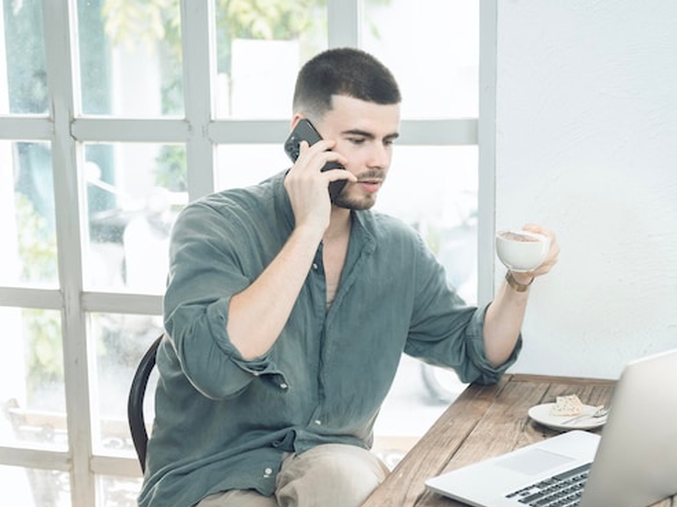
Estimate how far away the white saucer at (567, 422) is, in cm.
155.1
